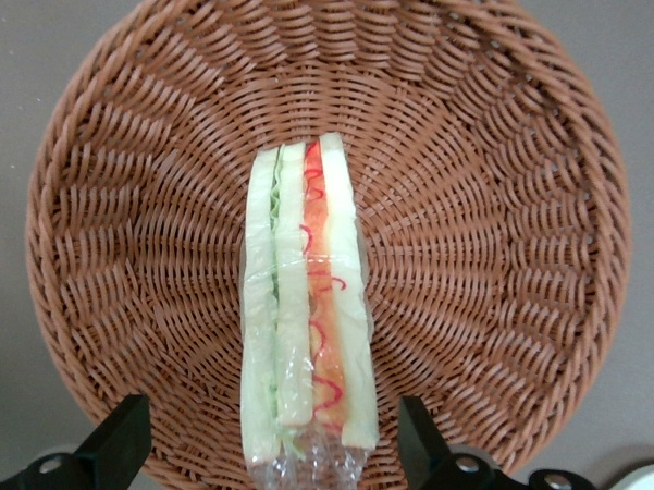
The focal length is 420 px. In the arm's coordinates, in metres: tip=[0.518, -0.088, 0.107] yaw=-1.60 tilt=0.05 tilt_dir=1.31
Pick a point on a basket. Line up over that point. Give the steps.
Basket: pixel (491, 182)
Going straight down, the gripper lands at: (277, 402)
Gap right in the picture ≈ 0.111 m
Gap up in the picture ≈ 0.085 m
Picture right, in the arm's axes = (cos(yaw), sin(yaw)) = (cos(-1.60), sin(-1.60)) = (-0.029, -1.000)
Picture up, in the arm's axes = (-sin(yaw), cos(yaw)) = (1.000, -0.029)
Move = gap right * picture right + gap up * picture up = 0.111 * (-0.029, -1.000) + 0.085 * (1.000, -0.029) = (0.082, -0.113) m
New position = tip + move = (0.518, -0.088) + (0.082, -0.113) = (0.600, -0.201) m
Distance to move = sqrt(0.082^2 + (-0.113)^2) = 0.140 m
Lined up to begin with (within 0.02 m)? 0.140 >= 0.02, so no
